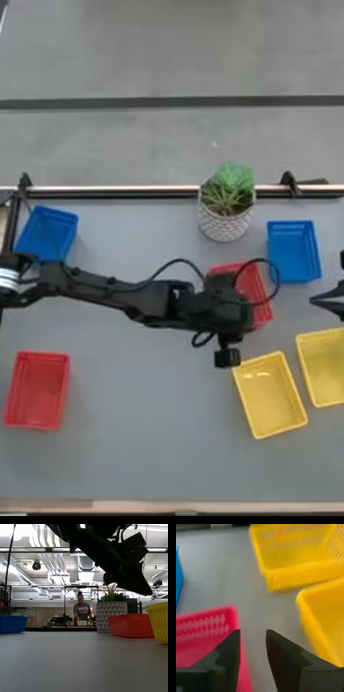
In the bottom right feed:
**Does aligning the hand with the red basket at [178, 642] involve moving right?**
No.

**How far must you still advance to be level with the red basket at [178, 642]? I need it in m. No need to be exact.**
About 0.10 metres, forward only.

